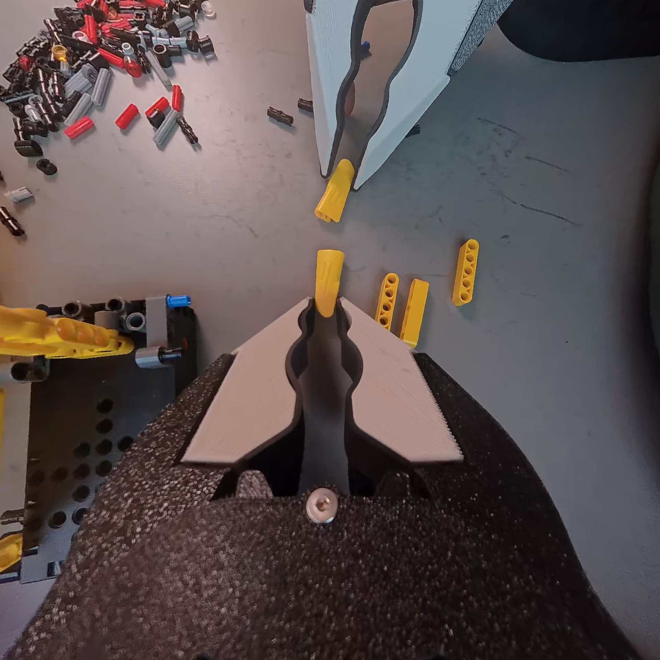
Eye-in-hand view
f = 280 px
1. How far does point (7, 445) lie from the point of view of this shot?
(A) 130 millimetres
(B) 69 millimetres
A
2. Say how far point (15, 14) is from point (607, 13).
(A) 725 millimetres
(B) 387 millimetres
B
3. Along the camera's depth axis, how much farther is point (607, 13) than point (51, 122)?
(A) 36 millimetres
(B) 20 millimetres
(C) 64 millimetres
A
4. What's the distance to point (15, 14) from the camera position?
(A) 327 millimetres
(B) 89 millimetres
(C) 171 millimetres
(D) 627 millimetres
C
5. Point (20, 74) is how far from the camera?
(A) 44 millimetres
(B) 158 millimetres
(C) 83 millimetres
B
6. the depth at point (439, 136)?
(A) 433 millimetres
(B) 666 millimetres
(C) 282 millimetres
(D) 184 millimetres
D
